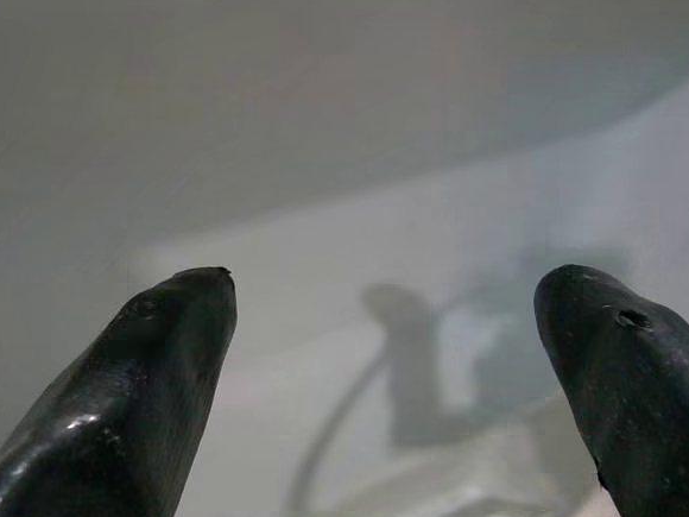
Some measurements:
Input: what depth is the spot at pixel x=409, y=399 at
a) 334mm b) 154mm c) 492mm d) 227mm
Output: d)
Input: what depth is the spot at pixel x=188, y=367 at
a) 110mm b) 75mm c) 161mm
Output: b)
Input: what depth is the spot at pixel x=594, y=407 at
a) 150mm b) 294mm c) 575mm d) 77mm
Output: d)
Input: what depth is the spot at pixel x=663, y=504 at
a) 61mm b) 126mm
Output: a)
Input: what depth is the spot at pixel x=351, y=333 at
a) 224mm b) 53mm c) 109mm
Output: a)
Input: what depth is the spot at pixel x=462, y=373 at
a) 428mm b) 787mm c) 233mm
Output: c)
